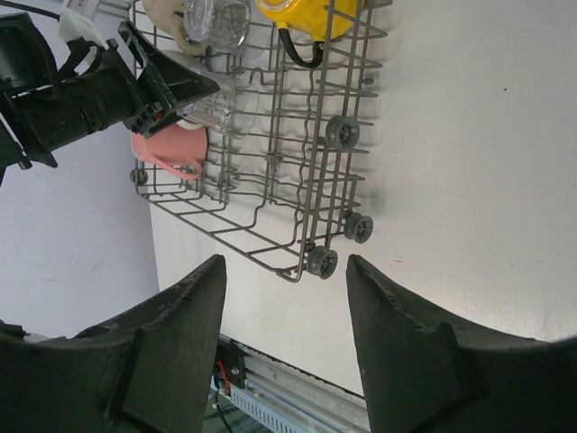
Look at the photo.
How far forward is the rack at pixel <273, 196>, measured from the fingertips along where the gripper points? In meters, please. About 0.253 meters.
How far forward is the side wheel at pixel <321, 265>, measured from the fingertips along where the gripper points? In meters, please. About 0.092 meters.
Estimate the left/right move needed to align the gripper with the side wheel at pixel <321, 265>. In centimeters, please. Just about 3.1 centimeters to the right.
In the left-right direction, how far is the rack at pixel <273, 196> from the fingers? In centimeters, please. My estimate is 2.1 centimeters to the left.
